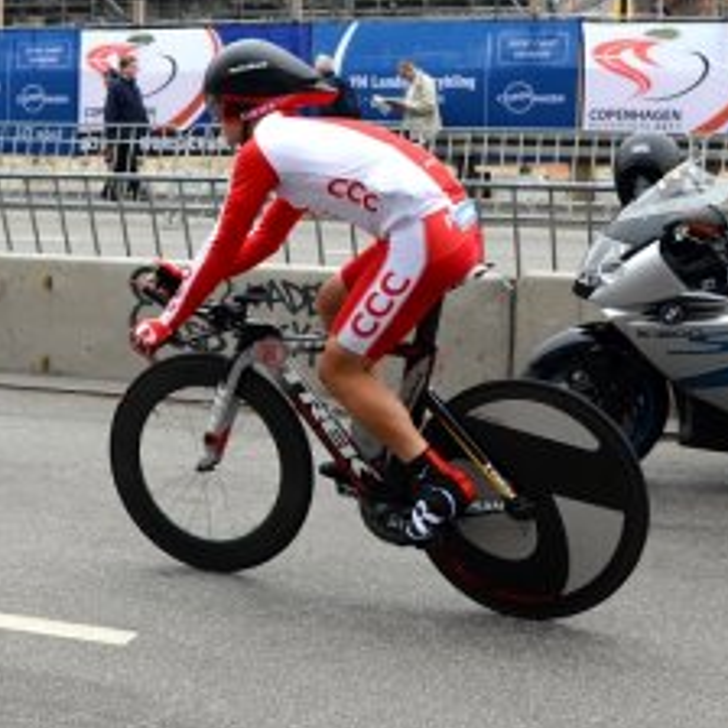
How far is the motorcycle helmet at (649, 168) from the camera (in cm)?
628.9
